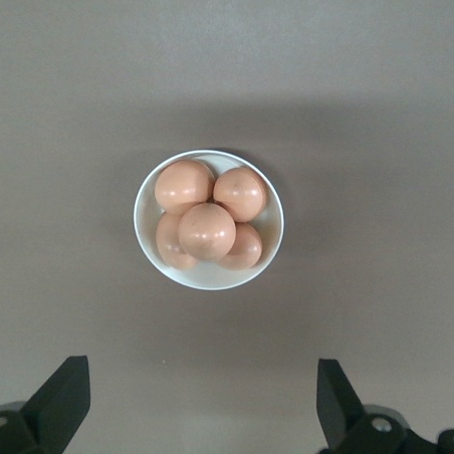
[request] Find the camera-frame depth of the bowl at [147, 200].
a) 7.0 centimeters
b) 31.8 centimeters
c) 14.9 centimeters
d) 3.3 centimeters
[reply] b
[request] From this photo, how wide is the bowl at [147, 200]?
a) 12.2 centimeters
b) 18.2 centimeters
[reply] a
